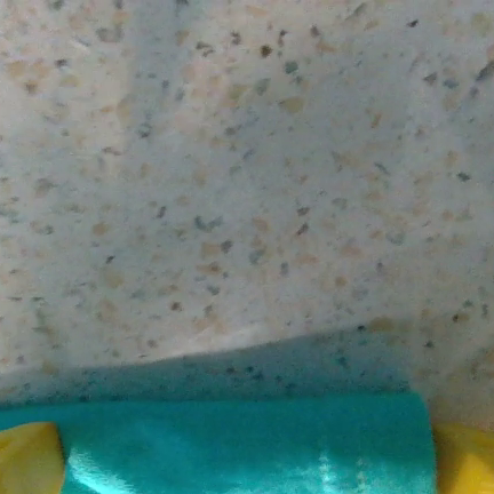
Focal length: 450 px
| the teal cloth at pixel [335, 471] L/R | right |
